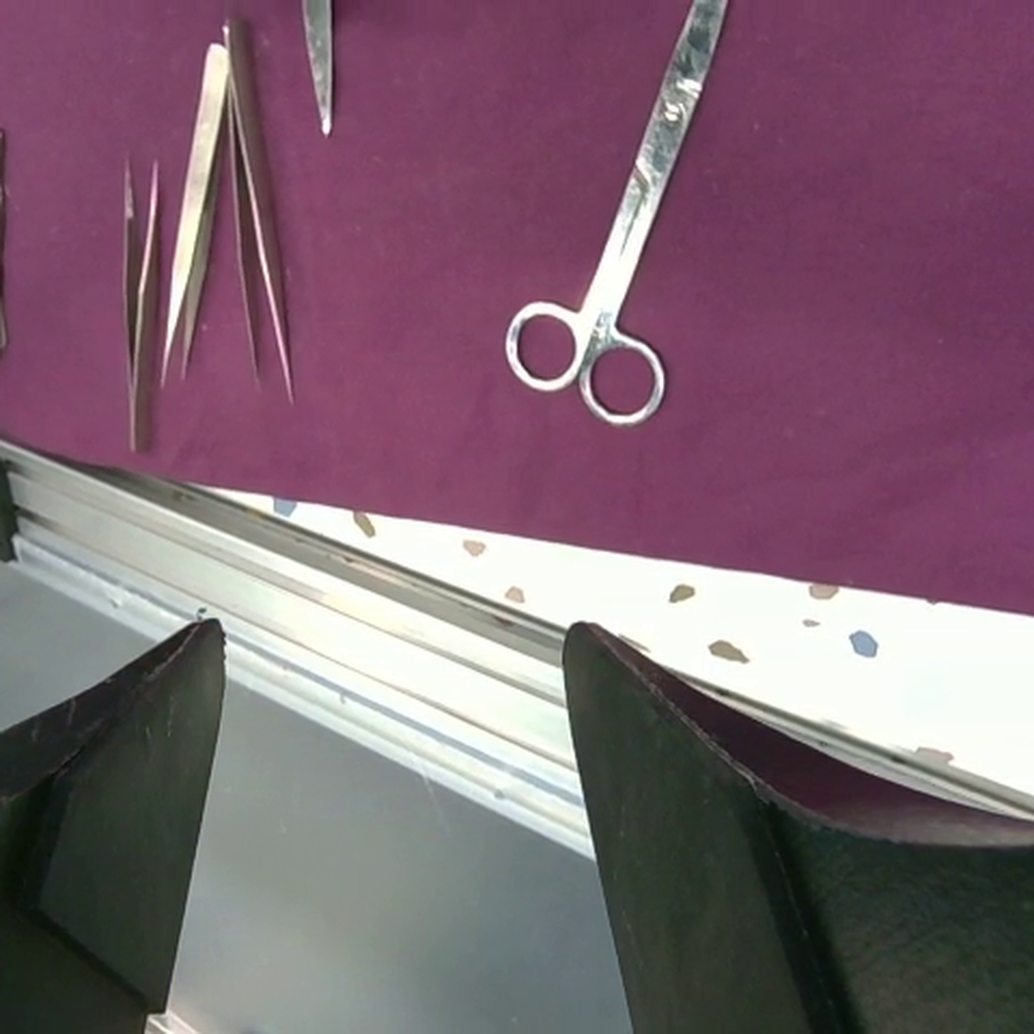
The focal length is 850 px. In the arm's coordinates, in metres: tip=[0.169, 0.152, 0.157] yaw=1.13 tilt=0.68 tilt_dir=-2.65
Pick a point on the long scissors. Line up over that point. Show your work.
Long scissors: pixel (595, 332)
Where the gripper would land: (659, 401)
Gap right in the picture ≈ -0.022 m
Gap up in the picture ≈ 0.018 m
Picture right, in the arm's axes = (cos(yaw), sin(yaw)) = (cos(1.13), sin(1.13)) = (0.427, 0.904)
Picture up, in the arm's axes = (-sin(yaw), cos(yaw)) = (-0.904, 0.427)
Move = gap right · picture right + gap up · picture up = -0.022 · (0.427, 0.904) + 0.018 · (-0.904, 0.427) = (-0.026, -0.012) m
Goal = tip + move = (0.169, 0.152) + (-0.026, -0.012) = (0.143, 0.140) m
Length of the move = √((-0.026)² + (-0.012)²) = 0.029 m
Lined up already (within 0.02 m)? 0.029 ≥ 0.02, so no
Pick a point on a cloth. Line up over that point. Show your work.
Cloth: pixel (854, 306)
Where the gripper would land: (659, 401)
Gap right in the picture ≈ 0.047 m
Gap up in the picture ≈ 0.036 m
Picture right, in the arm's axes = (cos(yaw), sin(yaw)) = (cos(1.13), sin(1.13)) = (0.427, 0.904)
Picture up, in the arm's axes = (-sin(yaw), cos(yaw)) = (-0.904, 0.427)
Move = gap right · picture right + gap up · picture up = 0.047 · (0.427, 0.904) + 0.036 · (-0.904, 0.427) = (-0.012, 0.058) m
Goal = tip + move = (0.169, 0.152) + (-0.012, 0.058) = (0.157, 0.210) m
Length of the move = √((-0.012)² + 0.058²) = 0.059 m
Lined up already (within 0.02 m)? 0.059 ≥ 0.02, so no
